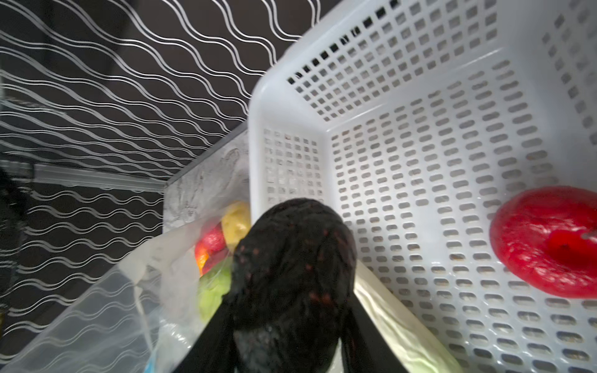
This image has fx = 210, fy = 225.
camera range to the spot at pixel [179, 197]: 60 centimeters
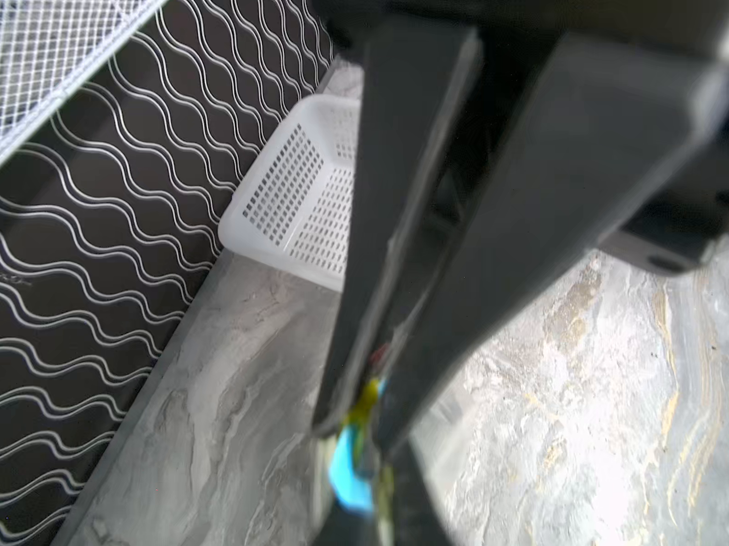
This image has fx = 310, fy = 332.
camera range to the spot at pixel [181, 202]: 46 centimeters
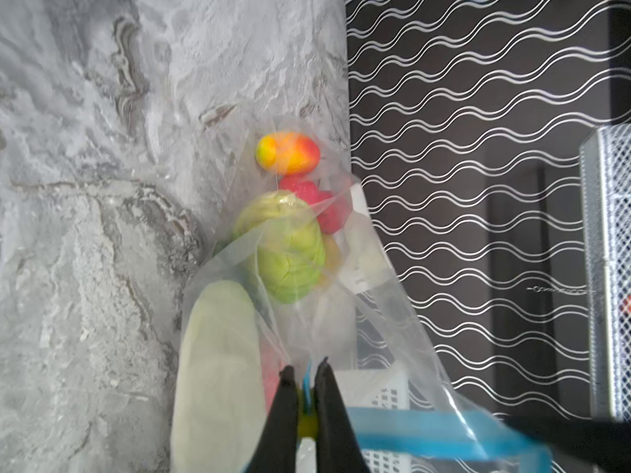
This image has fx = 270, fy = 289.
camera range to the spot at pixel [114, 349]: 19 centimeters
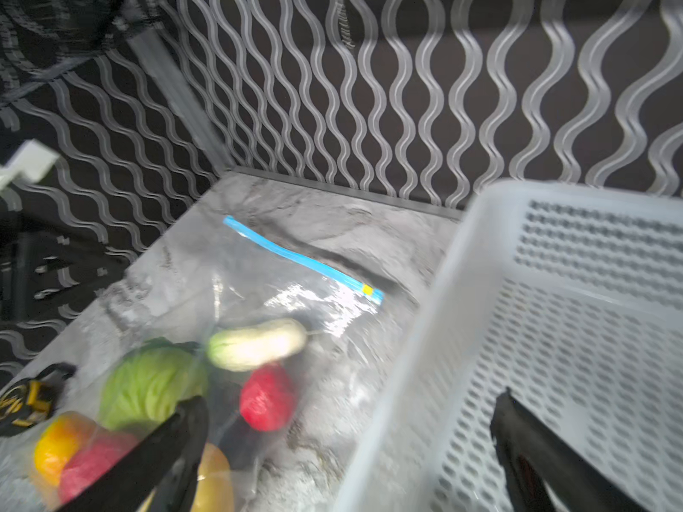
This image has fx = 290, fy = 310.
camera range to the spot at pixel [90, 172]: 55 centimeters
